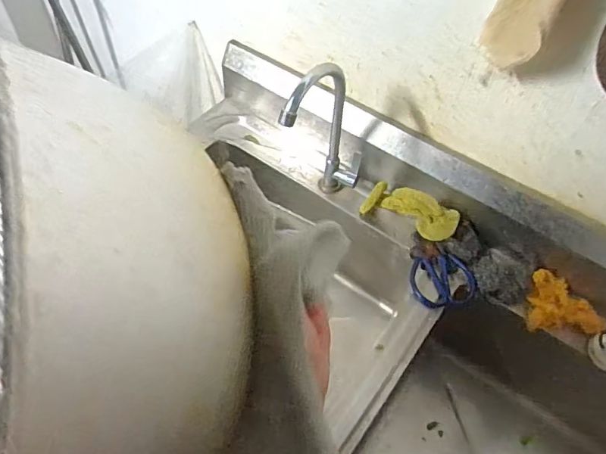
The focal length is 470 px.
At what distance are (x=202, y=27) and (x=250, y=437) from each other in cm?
112.6

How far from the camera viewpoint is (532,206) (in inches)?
30.13

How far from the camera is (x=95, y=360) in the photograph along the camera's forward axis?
16.4cm

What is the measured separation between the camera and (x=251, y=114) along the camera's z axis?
3.366 feet

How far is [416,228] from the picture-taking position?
2.852ft

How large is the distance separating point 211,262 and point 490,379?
84.3 cm

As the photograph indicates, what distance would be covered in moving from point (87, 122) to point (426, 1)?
0.61 metres

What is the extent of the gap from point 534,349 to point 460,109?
44.6 centimetres

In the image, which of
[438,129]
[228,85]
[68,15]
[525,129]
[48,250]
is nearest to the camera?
[48,250]

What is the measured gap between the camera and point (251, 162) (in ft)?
3.23

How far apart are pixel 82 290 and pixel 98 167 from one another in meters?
0.05

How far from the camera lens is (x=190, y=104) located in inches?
44.75

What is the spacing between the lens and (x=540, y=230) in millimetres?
784

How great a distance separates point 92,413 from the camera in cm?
16.3

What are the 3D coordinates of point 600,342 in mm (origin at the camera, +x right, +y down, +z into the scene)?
(451, 175, 728)

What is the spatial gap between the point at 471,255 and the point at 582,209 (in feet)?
0.61

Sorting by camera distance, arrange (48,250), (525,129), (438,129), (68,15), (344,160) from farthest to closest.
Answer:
(68,15) > (344,160) > (438,129) > (525,129) > (48,250)

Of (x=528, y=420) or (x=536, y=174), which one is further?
(x=528, y=420)

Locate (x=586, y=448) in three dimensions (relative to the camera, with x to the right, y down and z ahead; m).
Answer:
(0.501, 0.392, 0.848)

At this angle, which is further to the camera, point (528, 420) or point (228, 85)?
point (228, 85)

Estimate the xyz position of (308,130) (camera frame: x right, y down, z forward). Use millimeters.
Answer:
(11, -195, 953)

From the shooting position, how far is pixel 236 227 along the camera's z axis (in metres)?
0.26

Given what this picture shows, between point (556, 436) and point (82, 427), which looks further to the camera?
point (556, 436)
